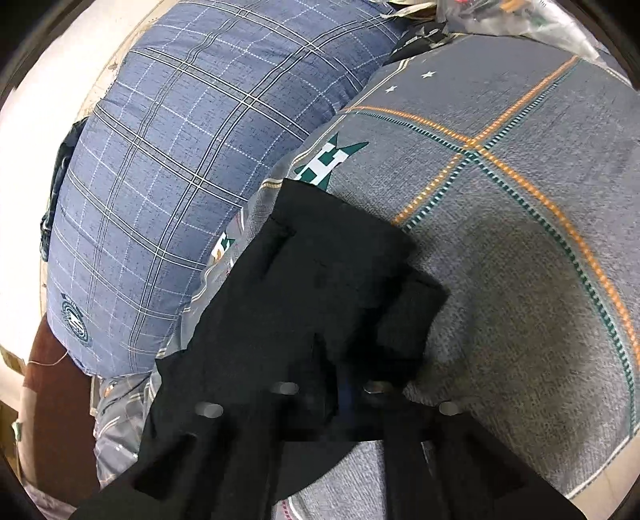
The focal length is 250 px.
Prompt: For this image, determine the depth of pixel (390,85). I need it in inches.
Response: Approximately 8.5 inches.

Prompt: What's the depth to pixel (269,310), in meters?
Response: It's 0.175 meters away.

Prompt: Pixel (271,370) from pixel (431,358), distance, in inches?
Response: Roughly 4.0 inches in a straight line.

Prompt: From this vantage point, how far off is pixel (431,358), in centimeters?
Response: Depth: 10.5 centimeters.

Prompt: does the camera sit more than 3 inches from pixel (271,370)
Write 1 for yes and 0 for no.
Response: 1

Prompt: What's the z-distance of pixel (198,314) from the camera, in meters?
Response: Approximately 0.313 meters.

